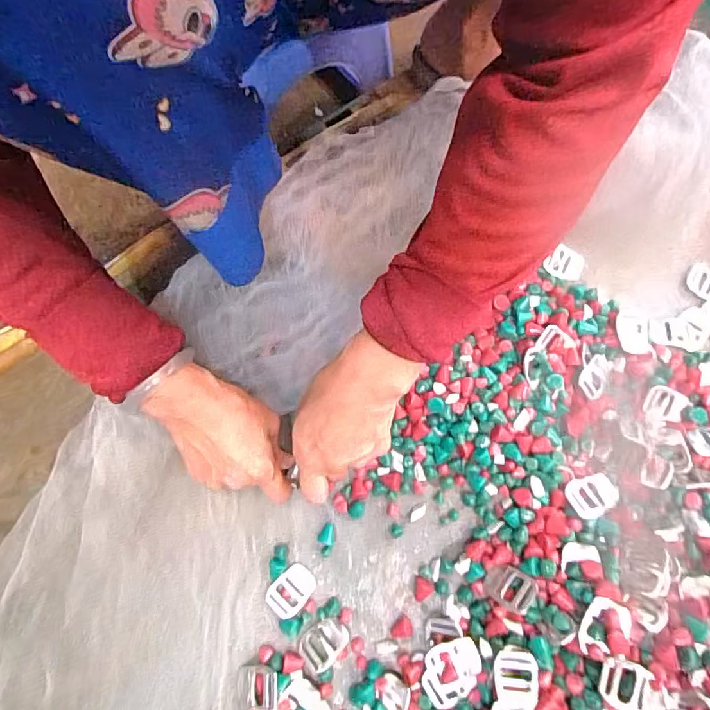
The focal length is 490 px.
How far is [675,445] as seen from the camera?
0.421 m

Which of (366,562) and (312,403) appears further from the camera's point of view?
(366,562)

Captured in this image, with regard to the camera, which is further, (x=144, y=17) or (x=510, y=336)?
(x=510, y=336)

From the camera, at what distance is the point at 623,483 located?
0.411 meters

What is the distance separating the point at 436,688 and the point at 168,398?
291mm

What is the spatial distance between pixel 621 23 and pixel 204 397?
0.308m

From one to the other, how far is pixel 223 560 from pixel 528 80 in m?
0.386

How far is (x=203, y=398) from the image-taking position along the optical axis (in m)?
0.352

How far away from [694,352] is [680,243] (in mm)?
105

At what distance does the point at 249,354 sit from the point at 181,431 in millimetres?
77

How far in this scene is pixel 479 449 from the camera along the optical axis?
1.368 ft

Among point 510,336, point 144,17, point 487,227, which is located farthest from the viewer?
point 510,336

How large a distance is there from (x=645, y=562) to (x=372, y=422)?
231mm

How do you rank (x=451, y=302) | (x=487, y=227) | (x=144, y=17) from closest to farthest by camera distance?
(x=144, y=17)
(x=487, y=227)
(x=451, y=302)

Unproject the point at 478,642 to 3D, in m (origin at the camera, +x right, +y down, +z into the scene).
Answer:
(0.095, 0.220, 0.377)

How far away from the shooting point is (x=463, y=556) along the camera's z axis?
0.400 meters

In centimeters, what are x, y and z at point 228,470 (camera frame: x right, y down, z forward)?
(-9.4, 8.6, 36.7)

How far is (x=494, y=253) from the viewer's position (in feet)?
0.857

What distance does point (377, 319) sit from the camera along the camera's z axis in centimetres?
29.6

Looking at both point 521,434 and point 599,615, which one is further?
point 521,434

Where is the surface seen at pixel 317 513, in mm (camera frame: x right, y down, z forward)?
(-32, 134, 415)

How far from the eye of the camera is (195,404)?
351 millimetres

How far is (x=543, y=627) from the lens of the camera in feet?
1.202
